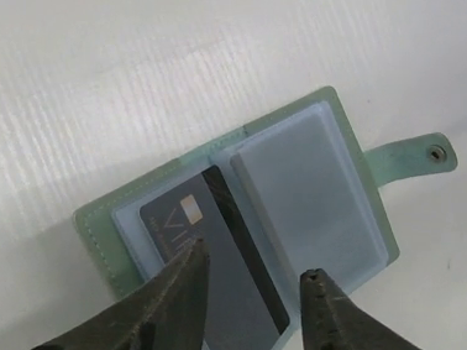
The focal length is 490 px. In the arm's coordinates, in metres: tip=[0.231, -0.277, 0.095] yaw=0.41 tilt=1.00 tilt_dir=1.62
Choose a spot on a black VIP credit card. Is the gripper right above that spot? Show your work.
Black VIP credit card: at (246, 312)
Going straight down, the gripper lands at: (177, 265)
Gap right in the picture ≈ 0.025 m
Gap up in the picture ≈ -0.021 m
Picture right, in the arm's axes = (cos(yaw), sin(yaw)) = (cos(0.41), sin(0.41)) = (0.917, 0.399)
Picture up, in the arm's axes = (-sin(yaw), cos(yaw)) = (-0.399, 0.917)
Move = gap right × picture right + gap up × picture up = 0.025 × (0.917, 0.399) + (-0.021) × (-0.399, 0.917) = (0.031, -0.009) m
Target = tip + move = (0.231, -0.277) + (0.031, -0.009) = (0.262, -0.286) m
Length of the move = √(0.031² + (-0.009)²) = 0.032 m
Lined up (within 0.02 m)? 0.032 ≥ 0.02, so no
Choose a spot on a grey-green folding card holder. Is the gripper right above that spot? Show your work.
Grey-green folding card holder: at (279, 194)
Going straight down, the gripper lands at: (177, 265)
Gap right in the picture ≈ 0.046 m
Gap up in the picture ≈ 0.032 m
Picture right, in the arm's axes = (cos(yaw), sin(yaw)) = (cos(0.41), sin(0.41)) = (0.917, 0.399)
Picture up, in the arm's axes = (-sin(yaw), cos(yaw)) = (-0.399, 0.917)
Move = gap right × picture right + gap up × picture up = 0.046 × (0.917, 0.399) + 0.032 × (-0.399, 0.917) = (0.029, 0.048) m
Target = tip + move = (0.231, -0.277) + (0.029, 0.048) = (0.260, -0.229) m
Length of the move = √(0.029² + 0.048²) = 0.056 m
Lined up (within 0.02 m)? 0.056 ≥ 0.02, so no
